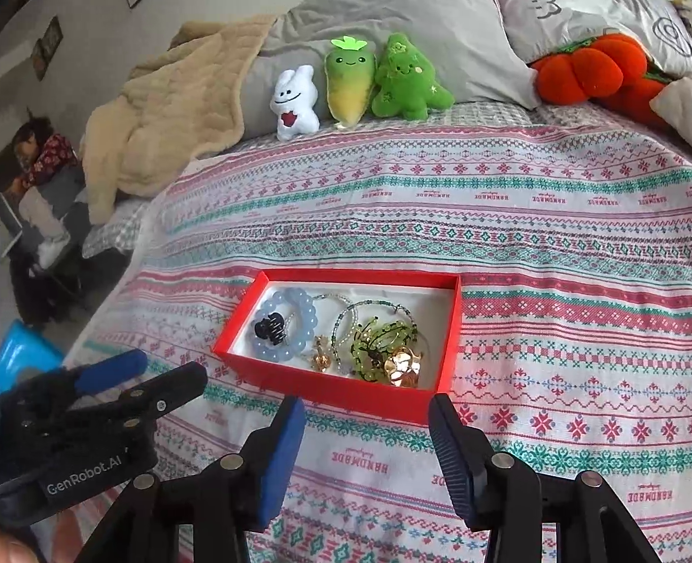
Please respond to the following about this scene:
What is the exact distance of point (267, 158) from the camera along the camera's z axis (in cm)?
53.0

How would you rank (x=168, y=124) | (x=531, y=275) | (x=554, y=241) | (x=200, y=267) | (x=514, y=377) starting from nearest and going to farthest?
(x=514, y=377)
(x=531, y=275)
(x=554, y=241)
(x=200, y=267)
(x=168, y=124)

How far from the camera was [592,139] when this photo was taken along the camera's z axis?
28.2 cm

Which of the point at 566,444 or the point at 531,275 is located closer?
the point at 566,444

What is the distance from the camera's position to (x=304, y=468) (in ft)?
0.634

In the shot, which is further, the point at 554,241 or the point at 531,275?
the point at 554,241

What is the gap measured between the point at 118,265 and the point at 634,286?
3.884 feet

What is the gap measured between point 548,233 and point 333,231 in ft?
0.771

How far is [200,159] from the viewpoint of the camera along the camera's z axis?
26.66 inches

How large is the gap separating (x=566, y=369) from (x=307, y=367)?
0.625 feet

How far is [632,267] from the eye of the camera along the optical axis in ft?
0.686

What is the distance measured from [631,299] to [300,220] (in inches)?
14.79

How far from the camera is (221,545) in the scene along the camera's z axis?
43 millimetres

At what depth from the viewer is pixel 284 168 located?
49.8cm

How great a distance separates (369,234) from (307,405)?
185mm

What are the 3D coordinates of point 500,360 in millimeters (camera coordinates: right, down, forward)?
(113, 56, 203)

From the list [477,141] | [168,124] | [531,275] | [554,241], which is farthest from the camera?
[168,124]

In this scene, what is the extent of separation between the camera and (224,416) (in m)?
0.242

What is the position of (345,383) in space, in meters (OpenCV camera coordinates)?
(-0.001, 0.060, 0.179)

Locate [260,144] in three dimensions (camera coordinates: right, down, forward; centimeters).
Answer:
(-21.7, -34.8, 71.9)

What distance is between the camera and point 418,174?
0.384 metres

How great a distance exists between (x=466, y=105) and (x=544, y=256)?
0.509m

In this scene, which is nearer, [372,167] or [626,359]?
[626,359]
